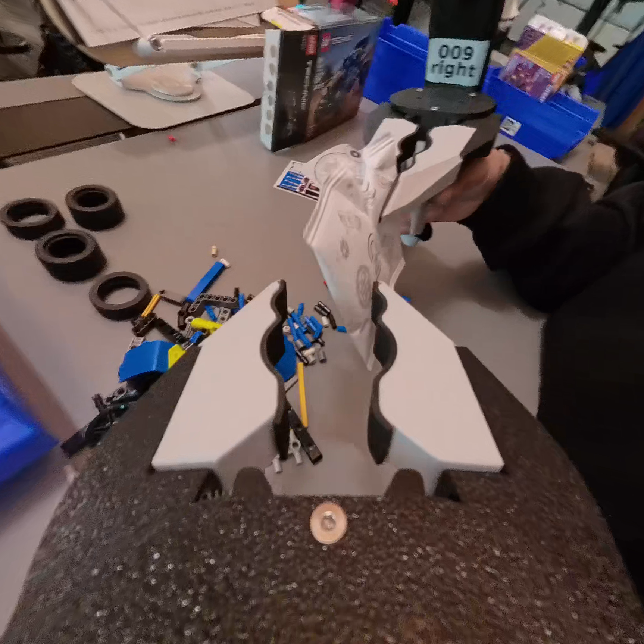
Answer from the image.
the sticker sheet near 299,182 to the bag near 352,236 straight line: 0.327 m.
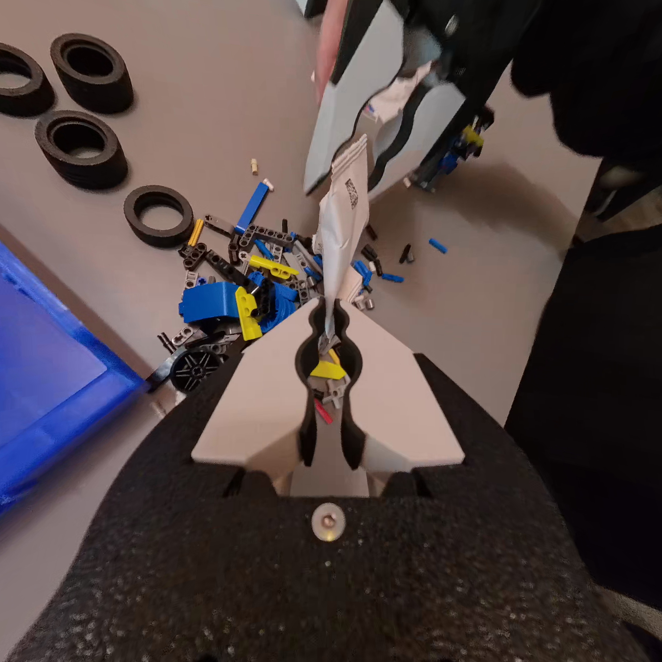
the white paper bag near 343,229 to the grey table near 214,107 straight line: 0.234 m.
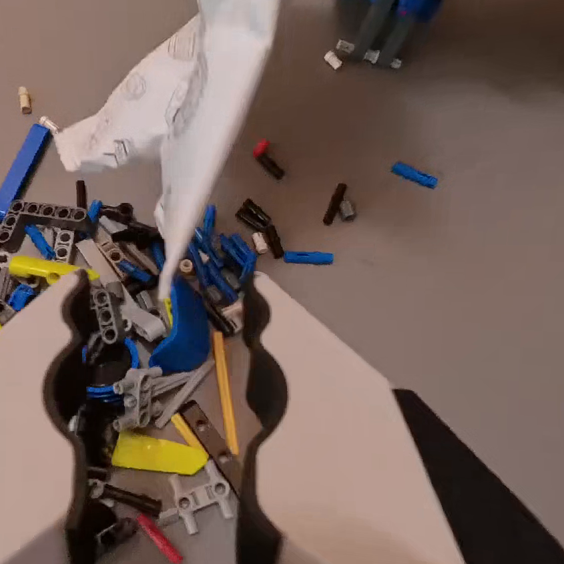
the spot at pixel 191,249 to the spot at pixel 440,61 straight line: 0.204 m.
